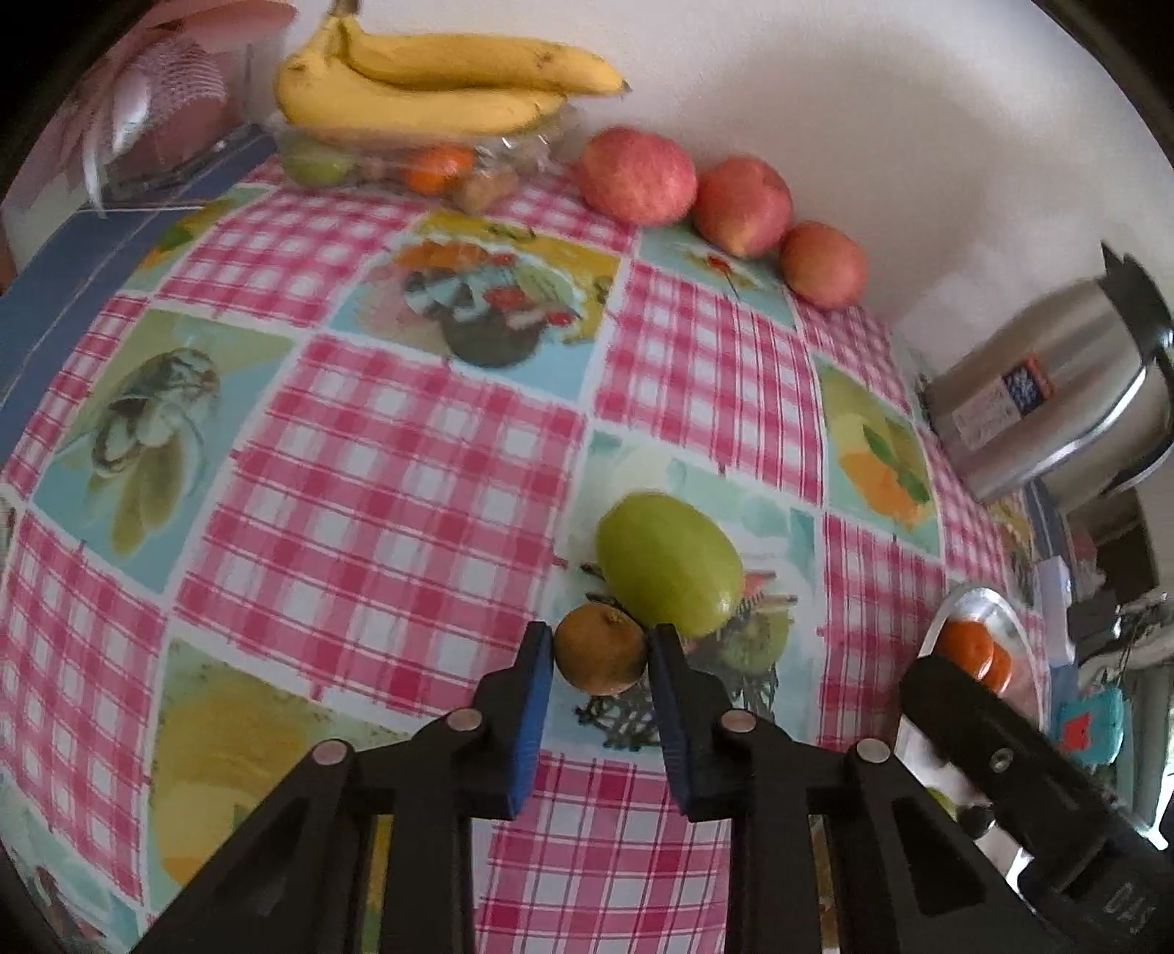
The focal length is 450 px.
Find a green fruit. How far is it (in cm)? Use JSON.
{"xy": [670, 564], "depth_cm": 12.8}
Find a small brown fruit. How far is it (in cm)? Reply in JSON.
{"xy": [601, 654], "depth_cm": 11.7}
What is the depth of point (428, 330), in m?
0.17
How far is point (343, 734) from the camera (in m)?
0.11
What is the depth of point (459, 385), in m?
0.16
